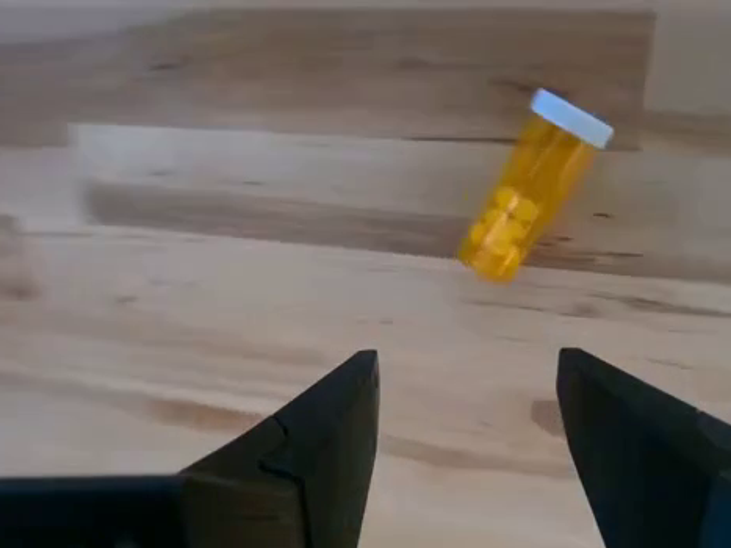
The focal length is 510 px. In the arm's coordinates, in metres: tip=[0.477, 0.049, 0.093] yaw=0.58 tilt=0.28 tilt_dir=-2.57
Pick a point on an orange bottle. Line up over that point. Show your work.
Orange bottle: at (532, 185)
Where the gripper would land: (520, 258)
Gap right in the image ≈ 0.003 m
Gap up in the image ≈ 0.026 m
Image right, in the arm's axes = (cos(yaw), sin(yaw)) = (cos(0.58), sin(0.58)) = (0.836, 0.548)
Image up, in the arm's axes = (-sin(yaw), cos(yaw)) = (-0.548, 0.836)
Move = gap right * image right + gap up * image up = 0.003 * (0.836, 0.548) + 0.026 * (-0.548, 0.836) = (-0.012, 0.023) m
Target = tip + move = (0.477, 0.049) + (-0.012, 0.023) = (0.465, 0.072) m
Length of the move = sqrt((-0.012)^2 + 0.023^2) = 0.026 m
Lined up already (within 0.02 m)? 0.026 >= 0.02, so no
